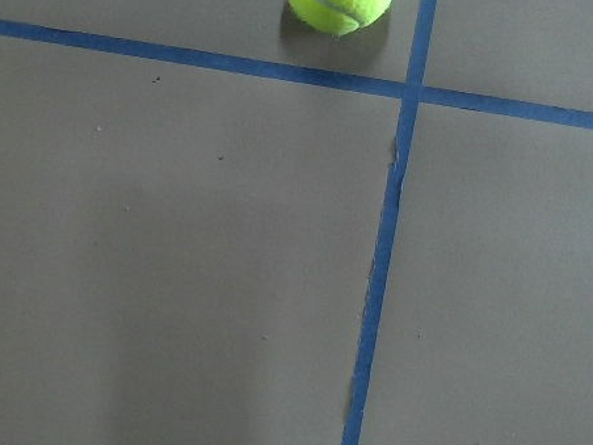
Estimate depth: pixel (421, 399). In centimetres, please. It's 37.2 cm away.
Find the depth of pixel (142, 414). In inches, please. It's 14.8 in away.
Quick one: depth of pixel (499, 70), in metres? Roughly 0.376 m from the viewpoint.
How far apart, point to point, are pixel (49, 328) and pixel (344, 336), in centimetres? Close to 18.6 cm.
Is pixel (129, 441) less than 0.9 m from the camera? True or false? true
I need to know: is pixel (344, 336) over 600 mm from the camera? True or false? false
